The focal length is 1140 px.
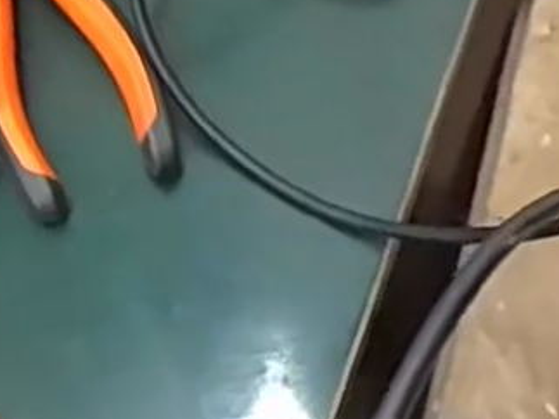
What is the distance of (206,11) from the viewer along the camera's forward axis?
416 mm

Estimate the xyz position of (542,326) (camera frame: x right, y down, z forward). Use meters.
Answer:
(0.083, 0.036, 0.377)

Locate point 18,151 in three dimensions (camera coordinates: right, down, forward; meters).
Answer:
(-0.086, -0.019, 0.368)

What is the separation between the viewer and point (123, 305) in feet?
1.191

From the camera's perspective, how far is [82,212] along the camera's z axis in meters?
0.381

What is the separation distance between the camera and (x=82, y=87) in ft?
1.313

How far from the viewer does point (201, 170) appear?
0.393m

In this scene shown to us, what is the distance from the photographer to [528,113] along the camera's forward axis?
0.411 meters

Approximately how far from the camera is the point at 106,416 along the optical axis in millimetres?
349

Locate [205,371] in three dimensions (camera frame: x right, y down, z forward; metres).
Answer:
(-0.023, 0.050, 0.356)

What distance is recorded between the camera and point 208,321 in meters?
0.363

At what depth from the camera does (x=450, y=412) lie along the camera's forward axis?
1.202 ft
